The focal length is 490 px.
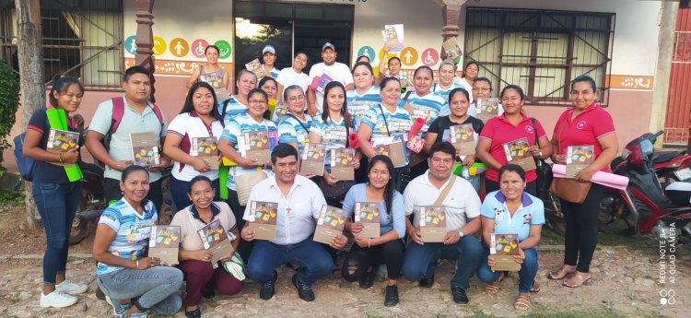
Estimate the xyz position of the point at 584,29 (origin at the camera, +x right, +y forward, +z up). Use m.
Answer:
(4.35, 8.82, 2.36)

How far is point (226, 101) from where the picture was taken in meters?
4.17

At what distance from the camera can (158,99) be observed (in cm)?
803

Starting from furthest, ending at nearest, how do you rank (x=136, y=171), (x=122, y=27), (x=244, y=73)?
1. (x=122, y=27)
2. (x=244, y=73)
3. (x=136, y=171)

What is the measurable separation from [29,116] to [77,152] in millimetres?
1803

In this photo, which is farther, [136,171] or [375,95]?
[375,95]

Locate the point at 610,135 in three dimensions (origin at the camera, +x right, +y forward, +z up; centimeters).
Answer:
(192, 352, 17)

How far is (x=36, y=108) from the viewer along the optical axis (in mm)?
4668

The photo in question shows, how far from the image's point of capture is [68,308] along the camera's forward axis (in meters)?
3.36

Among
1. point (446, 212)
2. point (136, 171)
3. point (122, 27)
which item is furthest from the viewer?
point (122, 27)

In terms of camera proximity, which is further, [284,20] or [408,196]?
[284,20]

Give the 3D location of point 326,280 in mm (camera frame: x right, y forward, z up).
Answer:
(-153, 3924, -984)

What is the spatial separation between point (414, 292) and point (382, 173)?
99cm

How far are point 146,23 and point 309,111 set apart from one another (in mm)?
2456

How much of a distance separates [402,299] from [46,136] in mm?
2714

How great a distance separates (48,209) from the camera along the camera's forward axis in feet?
10.8

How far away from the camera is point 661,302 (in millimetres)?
3625

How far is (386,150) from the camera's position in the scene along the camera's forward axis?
12.9 ft

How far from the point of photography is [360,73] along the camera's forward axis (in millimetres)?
4543

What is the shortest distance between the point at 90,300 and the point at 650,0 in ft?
31.5

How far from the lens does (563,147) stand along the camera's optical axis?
375 centimetres

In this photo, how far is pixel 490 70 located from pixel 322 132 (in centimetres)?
574

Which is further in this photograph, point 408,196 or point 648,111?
point 648,111
